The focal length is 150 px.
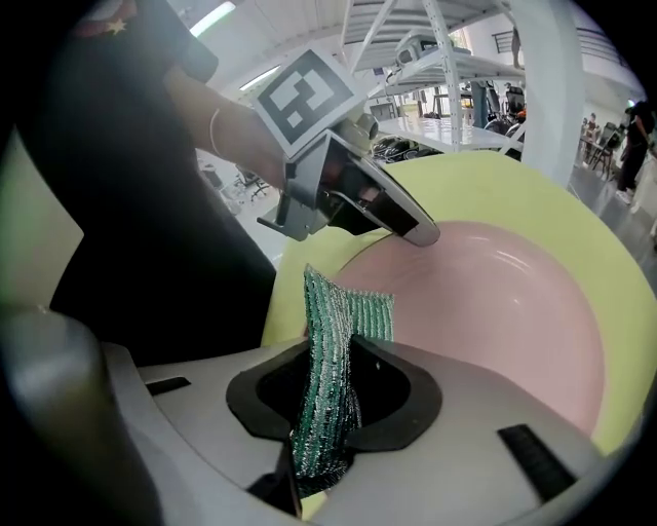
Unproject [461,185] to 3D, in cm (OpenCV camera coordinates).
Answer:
(23.6, -14.2, 22.5)

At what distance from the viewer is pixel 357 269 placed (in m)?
0.15

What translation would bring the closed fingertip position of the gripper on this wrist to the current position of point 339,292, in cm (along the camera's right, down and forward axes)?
(1.0, -3.1, 0.3)

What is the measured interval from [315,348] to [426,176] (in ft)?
1.20

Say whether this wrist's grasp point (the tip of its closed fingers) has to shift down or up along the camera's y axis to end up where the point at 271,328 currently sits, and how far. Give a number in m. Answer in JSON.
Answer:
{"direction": "down", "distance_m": 0.024}

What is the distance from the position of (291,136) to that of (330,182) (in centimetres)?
4.4

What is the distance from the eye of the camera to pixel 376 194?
0.11 m

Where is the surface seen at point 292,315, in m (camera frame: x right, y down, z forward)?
(-0.049, 0.062, 0.167)

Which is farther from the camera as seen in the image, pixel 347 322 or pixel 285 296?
pixel 285 296

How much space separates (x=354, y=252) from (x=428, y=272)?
9.0 cm

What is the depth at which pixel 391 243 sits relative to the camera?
14.7cm

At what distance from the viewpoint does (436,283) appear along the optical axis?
0.14 meters

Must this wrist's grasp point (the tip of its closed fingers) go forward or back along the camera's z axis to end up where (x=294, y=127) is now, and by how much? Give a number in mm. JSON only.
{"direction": "back", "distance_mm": 24}

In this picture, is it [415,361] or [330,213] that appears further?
[330,213]

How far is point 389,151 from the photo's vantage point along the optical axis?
1665mm

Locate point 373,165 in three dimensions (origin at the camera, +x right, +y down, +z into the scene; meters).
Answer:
(0.028, -0.071, 0.103)

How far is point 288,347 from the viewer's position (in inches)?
3.30

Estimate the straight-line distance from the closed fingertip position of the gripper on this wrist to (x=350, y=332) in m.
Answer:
0.02

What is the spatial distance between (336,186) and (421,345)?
0.15 m

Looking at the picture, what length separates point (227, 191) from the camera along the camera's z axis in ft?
8.54

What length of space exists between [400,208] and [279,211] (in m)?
0.12

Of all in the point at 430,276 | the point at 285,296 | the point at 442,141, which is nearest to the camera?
the point at 430,276

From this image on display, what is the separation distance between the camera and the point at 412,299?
0.450ft

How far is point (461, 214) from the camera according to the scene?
18.7 centimetres

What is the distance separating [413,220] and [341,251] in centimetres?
10.5

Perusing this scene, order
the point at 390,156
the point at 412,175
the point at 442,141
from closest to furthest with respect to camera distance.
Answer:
the point at 412,175, the point at 442,141, the point at 390,156

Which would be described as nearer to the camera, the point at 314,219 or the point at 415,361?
the point at 415,361
